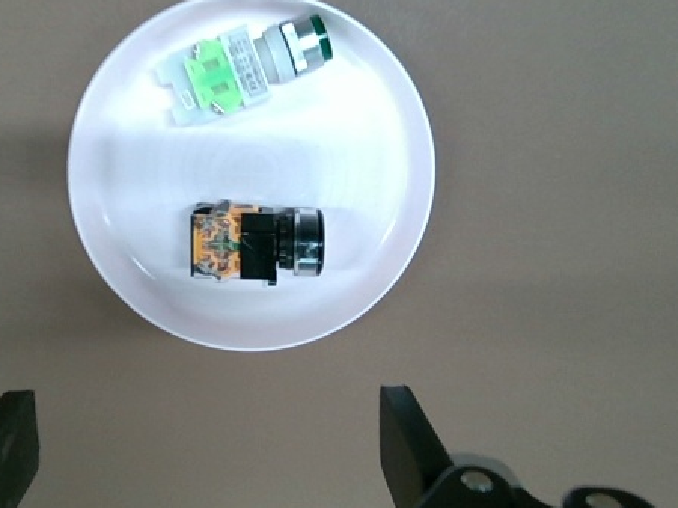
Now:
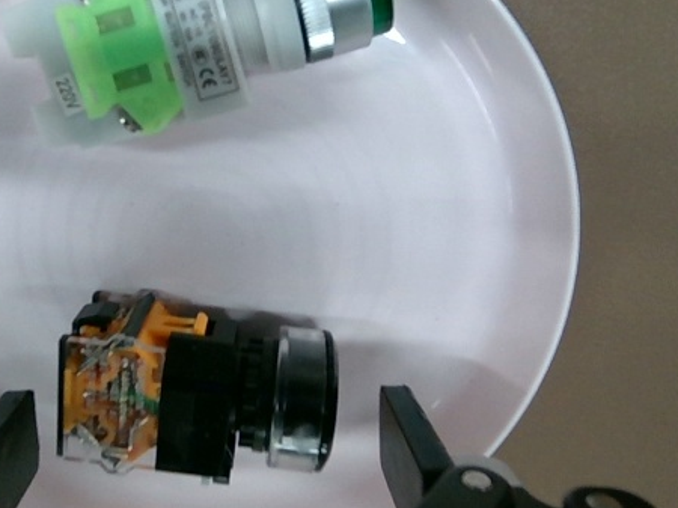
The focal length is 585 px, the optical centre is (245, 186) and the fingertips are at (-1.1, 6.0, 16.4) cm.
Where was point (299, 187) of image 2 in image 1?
[298, 139]
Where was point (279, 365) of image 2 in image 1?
[295, 224]
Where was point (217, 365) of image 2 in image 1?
[265, 224]
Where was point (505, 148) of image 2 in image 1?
[397, 112]
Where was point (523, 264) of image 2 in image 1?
[412, 170]
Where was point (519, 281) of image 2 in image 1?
[411, 179]
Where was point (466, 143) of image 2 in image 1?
[378, 111]
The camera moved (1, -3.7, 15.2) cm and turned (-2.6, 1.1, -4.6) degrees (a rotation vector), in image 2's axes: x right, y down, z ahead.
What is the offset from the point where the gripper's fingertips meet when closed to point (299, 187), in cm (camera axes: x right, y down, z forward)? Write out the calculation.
In image 1: (298, 139)
Lens distortion: small
Corrected for the turn = (298, 139) rotated by (2.6, -1.1, 4.6) degrees = (292, 116)
Shift in y = 116 - 187 = -71 px
Pixels from centre = 116 - 186 = -70 px
Depth = (focal length * move down - pixels from centre * move ahead) / shift = (585 * (-3.7) - (-70) * 15.2) / (-71) = (-2164.5 - (-1064)) / (-71) = -1100.5 / (-71) = 15.5 cm
Right of the camera = (x - centre x) * depth / focal length = (299 - 245) * 15.5 / 585 = 1.4 cm
Down from the camera = (y - centre y) * depth / focal length = (187 - 186) * 15.5 / 585 = 0.0 cm
Offset = (right, down, depth) - fingertips = (1.4, 0.0, 15.5) - (-1.1, 6.0, 16.4) = (2.5, -6.0, -0.9) cm
Between the fingers? no
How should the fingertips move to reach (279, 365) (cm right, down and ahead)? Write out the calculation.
In image 1: (295, 224)
Lens distortion: small
Corrected for the turn = (295, 224) rotated by (2.6, -1.1, 4.6) degrees = (281, 201)
Shift in y = 201 - 365 = -164 px
Pixels from centre = 201 - 186 = 15 px
Depth = (focal length * move down - pixels from centre * move ahead) / shift = (585 * (-3.7) - 15 * 15.2) / (-164) = (-2164.5 - 228) / (-164) = -2392.5 / (-164) = 14.6 cm
Right of the camera = (x - centre x) * depth / focal length = (279 - 245) * 14.6 / 585 = 0.8 cm
Down from the camera = (y - centre y) * depth / focal length = (365 - 186) * 14.6 / 585 = 4.5 cm
Offset = (right, down, depth) - fingertips = (0.8, 4.5, 14.6) - (-1.1, 6.0, 16.4) = (1.9, -1.5, -1.8) cm
Between the fingers? maybe
